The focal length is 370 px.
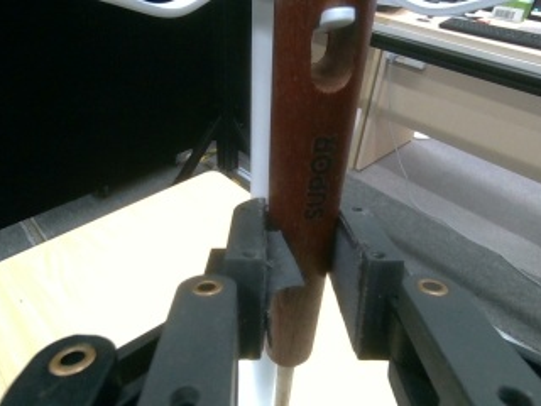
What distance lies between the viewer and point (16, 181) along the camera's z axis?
3.085ft

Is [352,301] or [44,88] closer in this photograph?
[352,301]

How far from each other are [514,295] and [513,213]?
557 millimetres

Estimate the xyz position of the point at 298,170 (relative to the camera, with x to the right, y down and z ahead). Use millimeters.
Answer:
(6, -8, 86)

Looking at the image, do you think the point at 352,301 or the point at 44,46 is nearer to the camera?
the point at 352,301

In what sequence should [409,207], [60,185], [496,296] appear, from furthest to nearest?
1. [409,207]
2. [496,296]
3. [60,185]

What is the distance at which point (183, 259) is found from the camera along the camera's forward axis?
55.6 centimetres

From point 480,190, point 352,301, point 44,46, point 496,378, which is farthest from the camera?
point 480,190

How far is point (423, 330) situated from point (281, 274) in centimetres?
3.2

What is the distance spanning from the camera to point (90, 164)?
1.100 meters

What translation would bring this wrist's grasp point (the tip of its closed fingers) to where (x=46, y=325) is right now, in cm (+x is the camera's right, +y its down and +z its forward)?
(-29.1, 14.7, 34.3)

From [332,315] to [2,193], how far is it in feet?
2.976

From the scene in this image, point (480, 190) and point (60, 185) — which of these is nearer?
point (60, 185)

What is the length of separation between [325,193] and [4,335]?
0.517 m

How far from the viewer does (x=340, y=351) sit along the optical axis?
0.459 m

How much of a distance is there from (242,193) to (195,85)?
798 millimetres

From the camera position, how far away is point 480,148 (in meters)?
1.557

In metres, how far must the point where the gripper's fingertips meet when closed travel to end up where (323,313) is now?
0.417

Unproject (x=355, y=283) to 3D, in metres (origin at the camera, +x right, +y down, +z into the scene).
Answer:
(0.019, 0.017, 0.080)

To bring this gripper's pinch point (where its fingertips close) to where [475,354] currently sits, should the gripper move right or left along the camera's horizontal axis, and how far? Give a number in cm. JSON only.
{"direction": "right", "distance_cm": 2.4}

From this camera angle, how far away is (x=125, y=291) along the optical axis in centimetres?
50.3

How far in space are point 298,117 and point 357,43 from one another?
0.019 meters

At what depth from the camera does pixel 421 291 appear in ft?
0.232

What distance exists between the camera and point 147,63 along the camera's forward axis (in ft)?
3.732

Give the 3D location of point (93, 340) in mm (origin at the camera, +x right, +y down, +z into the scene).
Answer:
(-30, 23, 61)

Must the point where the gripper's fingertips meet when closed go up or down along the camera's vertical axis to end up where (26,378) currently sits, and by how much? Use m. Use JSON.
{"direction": "down", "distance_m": 0.017}

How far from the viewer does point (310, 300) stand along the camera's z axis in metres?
0.112
